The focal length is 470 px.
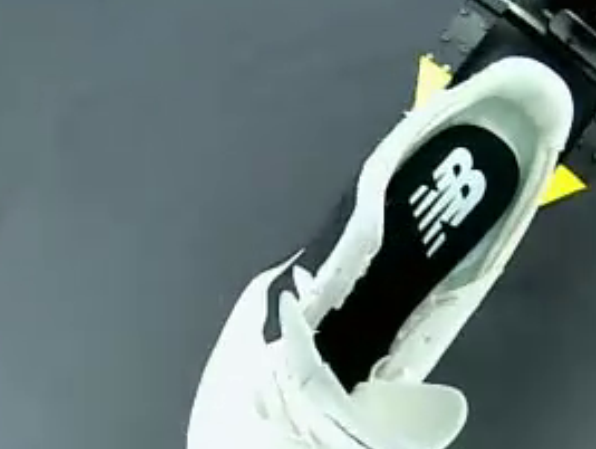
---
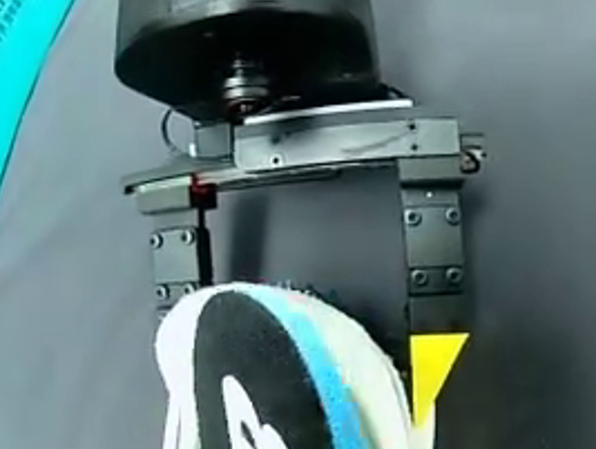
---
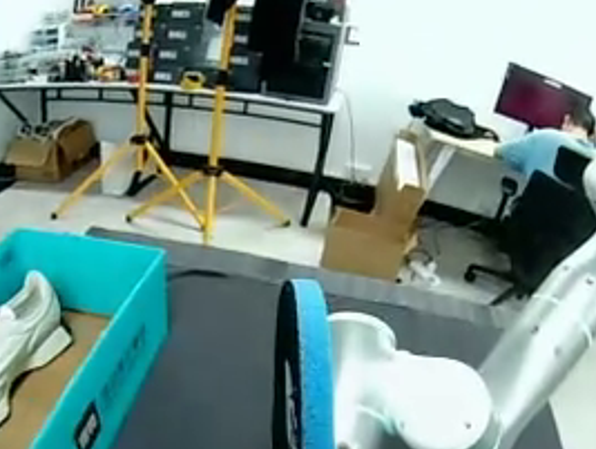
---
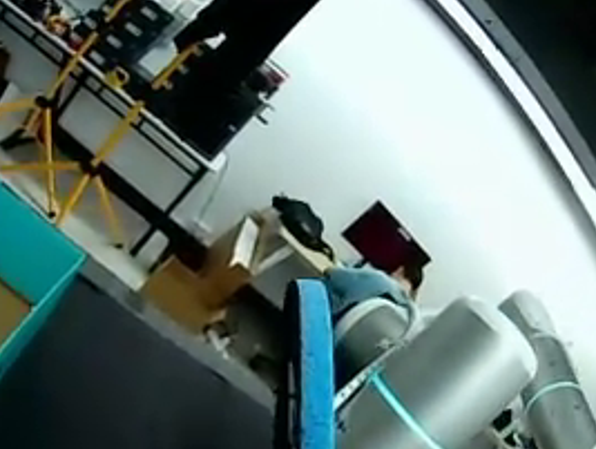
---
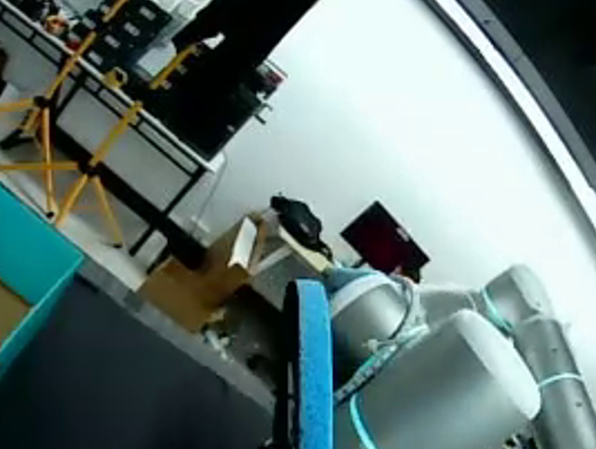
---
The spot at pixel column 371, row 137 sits 317.1 cm from the camera.
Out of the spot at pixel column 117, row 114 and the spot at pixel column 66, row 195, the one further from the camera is the spot at pixel column 117, row 114.
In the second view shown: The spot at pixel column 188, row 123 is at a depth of 28.9 cm.
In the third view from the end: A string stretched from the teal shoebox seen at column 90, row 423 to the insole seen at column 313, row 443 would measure 48.8 cm.
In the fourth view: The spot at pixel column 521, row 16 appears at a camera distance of 258.0 cm.
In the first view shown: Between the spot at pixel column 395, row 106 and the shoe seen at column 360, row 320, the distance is 14.3 cm.
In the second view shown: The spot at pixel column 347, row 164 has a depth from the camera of 16.2 cm.
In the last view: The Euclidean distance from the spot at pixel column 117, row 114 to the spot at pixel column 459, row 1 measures 232.9 cm.
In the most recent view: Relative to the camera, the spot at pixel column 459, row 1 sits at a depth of 250.6 cm.
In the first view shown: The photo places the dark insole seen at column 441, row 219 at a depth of 24.9 cm.
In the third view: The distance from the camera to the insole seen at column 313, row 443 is 8.2 cm.
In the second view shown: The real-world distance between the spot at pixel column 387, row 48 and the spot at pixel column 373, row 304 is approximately 15.8 cm.
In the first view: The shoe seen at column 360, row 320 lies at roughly 25.9 cm from the camera.
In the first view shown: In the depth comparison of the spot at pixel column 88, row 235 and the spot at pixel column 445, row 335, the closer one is the spot at pixel column 445, row 335.
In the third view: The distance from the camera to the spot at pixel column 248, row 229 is 273.2 cm.
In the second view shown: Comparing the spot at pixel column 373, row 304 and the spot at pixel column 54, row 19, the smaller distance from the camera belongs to the spot at pixel column 373, row 304.
